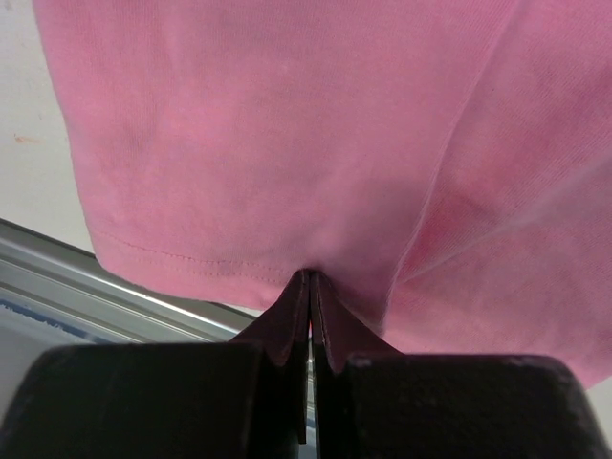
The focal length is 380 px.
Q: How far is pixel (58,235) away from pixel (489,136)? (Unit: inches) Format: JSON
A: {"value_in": 7.6}
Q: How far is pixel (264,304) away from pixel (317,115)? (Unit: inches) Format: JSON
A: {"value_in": 3.3}
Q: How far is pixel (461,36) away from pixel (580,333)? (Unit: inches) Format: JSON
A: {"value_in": 4.3}
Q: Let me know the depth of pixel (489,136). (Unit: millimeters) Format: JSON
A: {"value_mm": 104}
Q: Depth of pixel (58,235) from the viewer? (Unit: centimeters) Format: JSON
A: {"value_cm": 18.4}
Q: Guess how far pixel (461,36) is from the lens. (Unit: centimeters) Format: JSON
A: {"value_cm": 9.2}
